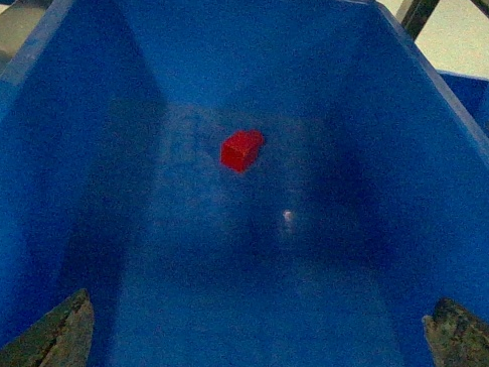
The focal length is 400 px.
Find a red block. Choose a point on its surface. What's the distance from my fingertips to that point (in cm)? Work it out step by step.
Where the fingertips would meet: pixel (259, 305), depth ≈ 10.1 cm
Red block: pixel (242, 149), depth ≈ 48.0 cm
Forward = object depth - fingertip depth = 48.0 - 10.1 = 37.9 cm
Right of the fingertips ≈ 1.4 cm
Down from the fingertips ≈ -10.0 cm
Distance = sqrt(forward^2 + right^2 + down^2) = sqrt(37.9^2 + 1.4^2 + (-10.0)^2) = 39.2 cm
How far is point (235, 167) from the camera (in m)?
0.496
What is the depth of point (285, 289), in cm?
39.4
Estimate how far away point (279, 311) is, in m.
0.377
